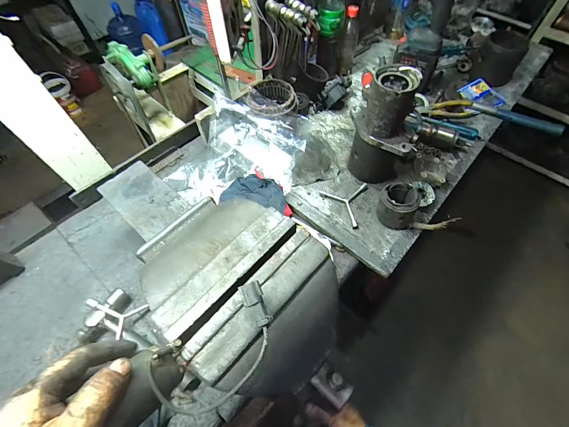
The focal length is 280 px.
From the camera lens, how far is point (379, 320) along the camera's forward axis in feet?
4.180

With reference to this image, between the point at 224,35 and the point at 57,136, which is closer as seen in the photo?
the point at 224,35

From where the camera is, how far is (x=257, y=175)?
0.694 meters

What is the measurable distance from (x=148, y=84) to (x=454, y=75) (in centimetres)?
95.6

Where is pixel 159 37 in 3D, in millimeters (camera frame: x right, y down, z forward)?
(-1022, -1450, 2374)

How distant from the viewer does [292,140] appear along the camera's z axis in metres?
0.687

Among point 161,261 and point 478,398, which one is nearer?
point 161,261

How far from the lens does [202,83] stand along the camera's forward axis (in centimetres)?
117.5

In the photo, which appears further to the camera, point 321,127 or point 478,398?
point 478,398

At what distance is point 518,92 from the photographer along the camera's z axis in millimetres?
854

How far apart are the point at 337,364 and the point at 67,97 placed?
8.346 feet

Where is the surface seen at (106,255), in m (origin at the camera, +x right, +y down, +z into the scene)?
(-0.406, 0.096, 0.662)

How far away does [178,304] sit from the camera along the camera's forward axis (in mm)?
323

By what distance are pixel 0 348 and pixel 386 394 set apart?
4.262 feet

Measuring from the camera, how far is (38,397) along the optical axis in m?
0.207

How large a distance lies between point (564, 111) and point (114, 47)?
6.695 ft

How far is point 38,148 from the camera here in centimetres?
67.1

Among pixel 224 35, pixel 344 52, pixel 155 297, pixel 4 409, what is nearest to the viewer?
pixel 4 409

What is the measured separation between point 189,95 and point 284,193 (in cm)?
115.0

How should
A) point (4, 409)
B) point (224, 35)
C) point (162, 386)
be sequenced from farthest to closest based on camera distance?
point (224, 35)
point (162, 386)
point (4, 409)

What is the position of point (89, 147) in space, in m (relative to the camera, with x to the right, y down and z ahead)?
(-0.510, -0.173, 0.764)

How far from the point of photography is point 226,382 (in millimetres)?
289

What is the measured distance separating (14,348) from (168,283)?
469 millimetres
